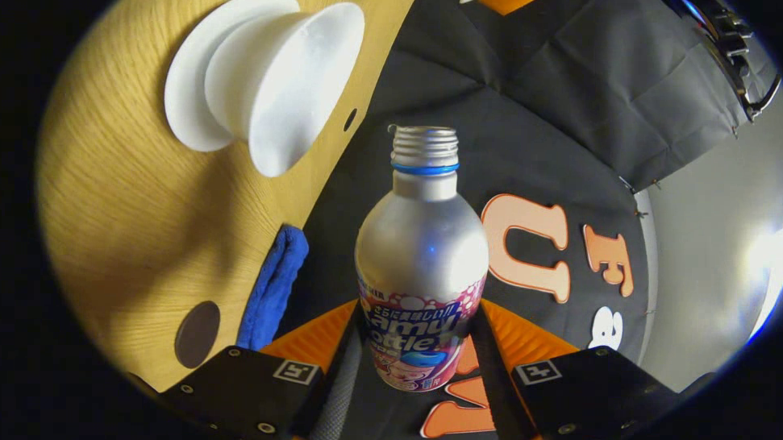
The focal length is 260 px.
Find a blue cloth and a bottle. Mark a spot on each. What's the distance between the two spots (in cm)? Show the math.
Blue cloth: pixel (269, 288), depth ≈ 30.4 cm
Bottle: pixel (422, 256), depth ≈ 9.2 cm
Offset in the image plane ≈ 25.1 cm
Depth offset = 30.4 - 9.2 = 21.2 cm
Total distance = √(offset in the image plane² + depth offset²) = √(25.1² + 21.2²) = 32.9 cm
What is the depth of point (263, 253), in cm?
30.3
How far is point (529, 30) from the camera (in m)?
0.664
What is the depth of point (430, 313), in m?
0.095
